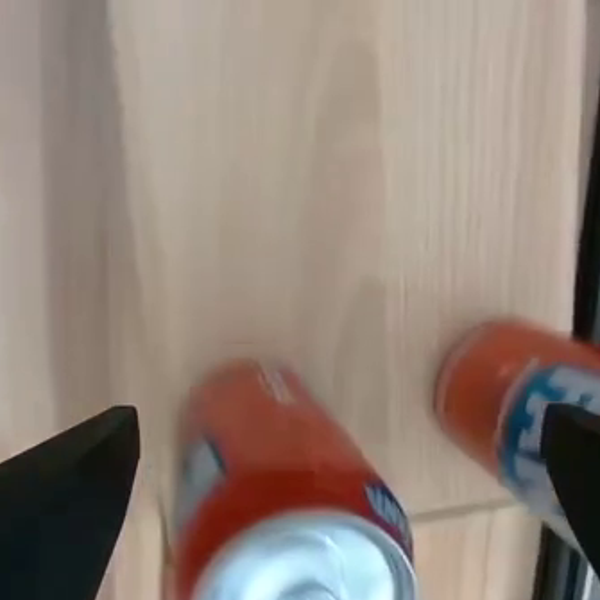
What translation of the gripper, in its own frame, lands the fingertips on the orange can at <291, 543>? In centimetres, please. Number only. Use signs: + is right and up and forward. -1.1, -3.4, 0.7
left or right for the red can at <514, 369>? right
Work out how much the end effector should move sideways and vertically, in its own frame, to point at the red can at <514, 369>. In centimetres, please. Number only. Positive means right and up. 6.8, -3.2
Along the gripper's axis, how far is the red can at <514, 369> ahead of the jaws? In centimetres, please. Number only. 9.4
